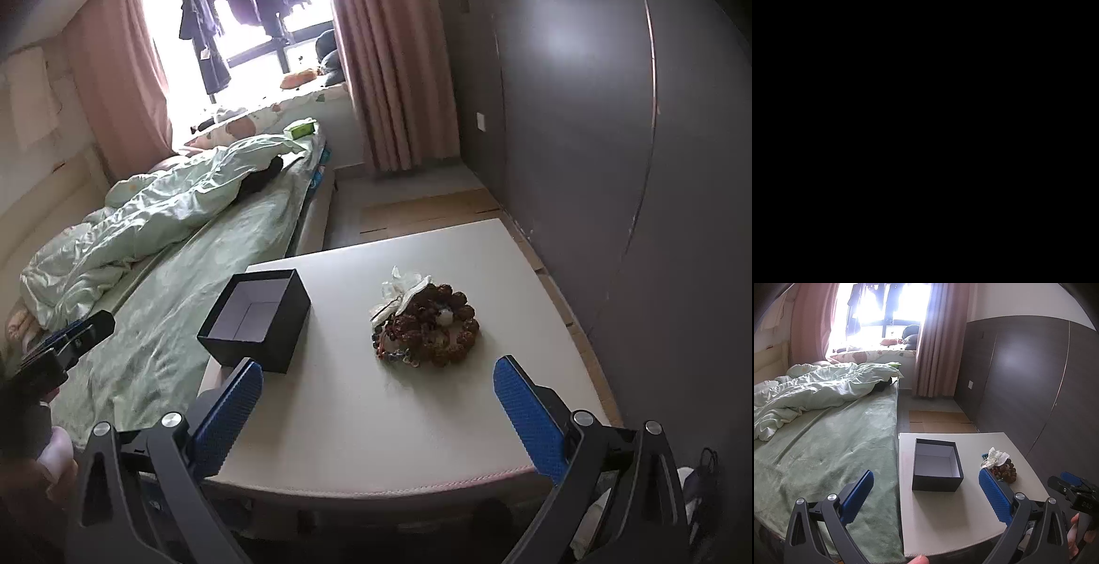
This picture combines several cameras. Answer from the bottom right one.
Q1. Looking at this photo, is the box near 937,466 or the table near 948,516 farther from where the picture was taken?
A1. box

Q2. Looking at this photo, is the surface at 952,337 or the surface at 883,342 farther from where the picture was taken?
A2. surface at 883,342

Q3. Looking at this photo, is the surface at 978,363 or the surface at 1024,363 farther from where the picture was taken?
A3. surface at 978,363

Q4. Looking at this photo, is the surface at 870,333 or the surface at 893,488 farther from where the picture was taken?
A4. surface at 870,333

